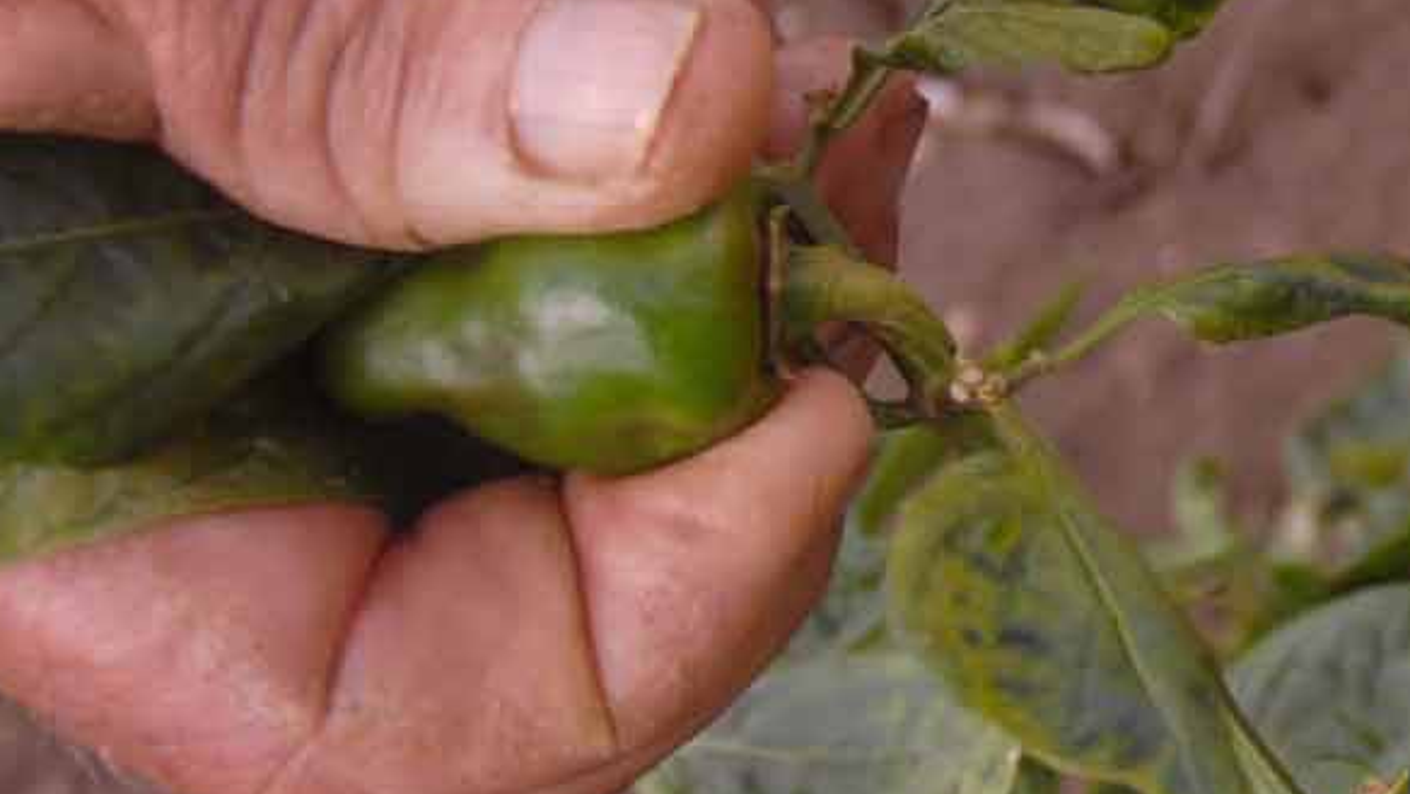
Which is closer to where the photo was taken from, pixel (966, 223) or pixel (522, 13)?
Pixel (522, 13), I think.
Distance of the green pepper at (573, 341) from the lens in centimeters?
37.4 cm.
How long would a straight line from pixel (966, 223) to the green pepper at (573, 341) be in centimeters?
Around 39.1 cm.
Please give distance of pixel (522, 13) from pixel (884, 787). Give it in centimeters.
8.6 cm or so.
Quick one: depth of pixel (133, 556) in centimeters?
36.9 cm or so.
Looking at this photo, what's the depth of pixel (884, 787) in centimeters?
41.6 cm, roughly.
